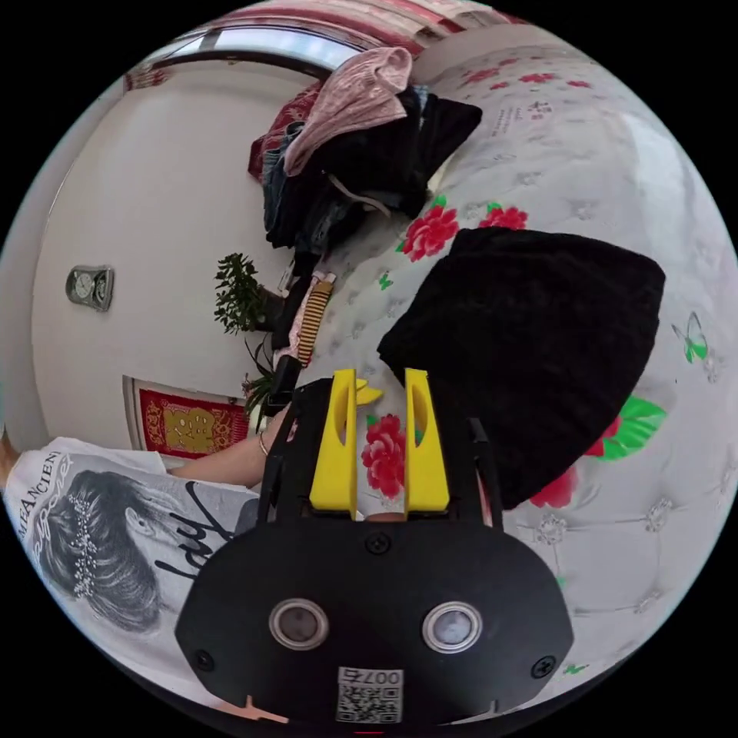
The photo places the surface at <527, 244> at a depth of 0.259 m.
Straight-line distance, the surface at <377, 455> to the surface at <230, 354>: 1.978 m.
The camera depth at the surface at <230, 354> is 1.865 m.
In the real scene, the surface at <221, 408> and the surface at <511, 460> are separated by 2.785 m, point to point.
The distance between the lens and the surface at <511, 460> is 0.243 m.
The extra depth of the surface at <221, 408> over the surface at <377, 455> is 1.747 m.
